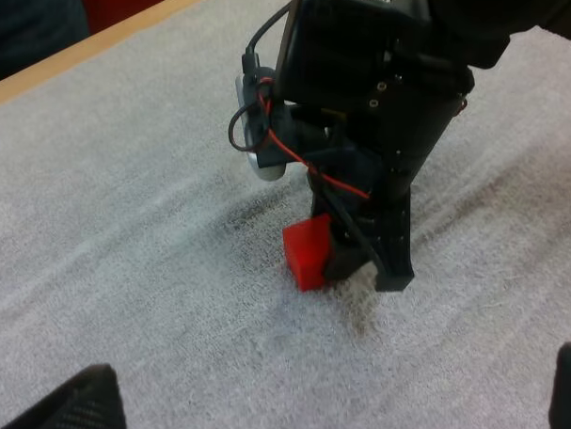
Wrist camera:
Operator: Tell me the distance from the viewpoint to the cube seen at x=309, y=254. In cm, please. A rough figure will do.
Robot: About 42 centimetres.
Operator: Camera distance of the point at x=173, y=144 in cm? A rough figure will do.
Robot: About 56 centimetres.
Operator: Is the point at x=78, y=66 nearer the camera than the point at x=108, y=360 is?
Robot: No.
